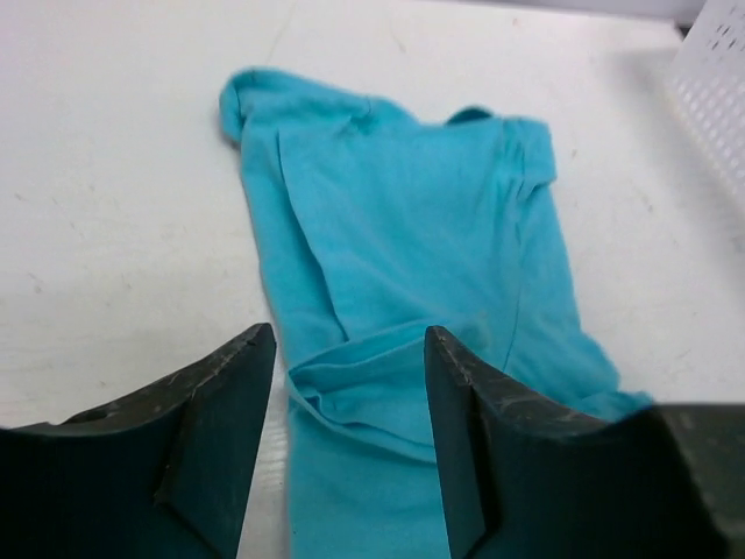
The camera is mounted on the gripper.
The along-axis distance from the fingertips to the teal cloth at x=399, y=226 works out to 128 mm.
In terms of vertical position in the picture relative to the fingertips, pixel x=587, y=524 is further down.
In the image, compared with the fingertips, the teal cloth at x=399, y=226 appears higher.
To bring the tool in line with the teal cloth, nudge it right.
